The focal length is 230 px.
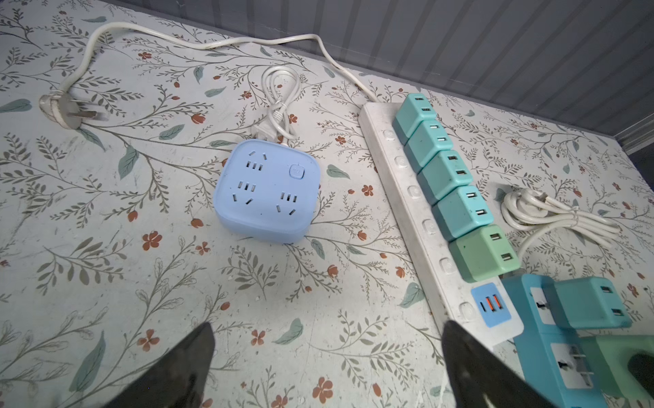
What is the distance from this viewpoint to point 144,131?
0.263 metres

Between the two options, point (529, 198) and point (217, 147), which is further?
point (529, 198)

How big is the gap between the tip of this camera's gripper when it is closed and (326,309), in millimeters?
135

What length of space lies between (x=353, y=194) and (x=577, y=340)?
271 mm

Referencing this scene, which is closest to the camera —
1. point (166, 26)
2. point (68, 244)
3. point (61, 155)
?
point (68, 244)

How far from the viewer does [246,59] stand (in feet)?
1.173

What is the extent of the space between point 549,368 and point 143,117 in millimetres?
495

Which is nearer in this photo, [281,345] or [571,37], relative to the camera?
[281,345]

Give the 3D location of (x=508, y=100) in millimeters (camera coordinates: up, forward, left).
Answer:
(212, 500, -393)

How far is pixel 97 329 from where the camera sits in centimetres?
17.8

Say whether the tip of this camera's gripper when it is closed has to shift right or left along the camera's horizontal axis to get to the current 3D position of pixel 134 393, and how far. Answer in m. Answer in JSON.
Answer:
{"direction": "left", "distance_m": 0.052}

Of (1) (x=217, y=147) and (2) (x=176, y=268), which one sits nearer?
(2) (x=176, y=268)

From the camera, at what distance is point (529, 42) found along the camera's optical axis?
0.405 m

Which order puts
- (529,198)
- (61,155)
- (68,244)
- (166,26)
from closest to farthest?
(68,244)
(61,155)
(529,198)
(166,26)

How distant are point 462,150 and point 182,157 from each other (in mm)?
407

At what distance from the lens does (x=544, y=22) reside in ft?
1.243

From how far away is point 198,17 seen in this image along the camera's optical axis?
1.310ft

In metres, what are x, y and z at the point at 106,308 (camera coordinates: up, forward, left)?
(-0.079, 0.185, 0.178)

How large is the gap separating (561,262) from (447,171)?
24.1cm

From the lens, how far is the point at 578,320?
0.723ft

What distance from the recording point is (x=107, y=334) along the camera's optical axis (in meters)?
0.178

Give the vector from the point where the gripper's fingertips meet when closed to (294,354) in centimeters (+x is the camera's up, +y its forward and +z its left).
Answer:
(-7.2, 10.5, 2.8)

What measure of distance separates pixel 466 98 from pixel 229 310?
522 millimetres

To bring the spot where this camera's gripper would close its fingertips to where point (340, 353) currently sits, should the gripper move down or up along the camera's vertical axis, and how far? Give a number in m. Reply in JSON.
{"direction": "down", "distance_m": 0.076}

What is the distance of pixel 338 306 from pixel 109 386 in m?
0.181

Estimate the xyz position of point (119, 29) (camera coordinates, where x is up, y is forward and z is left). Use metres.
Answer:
(0.232, 0.325, 0.295)

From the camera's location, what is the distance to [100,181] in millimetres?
228
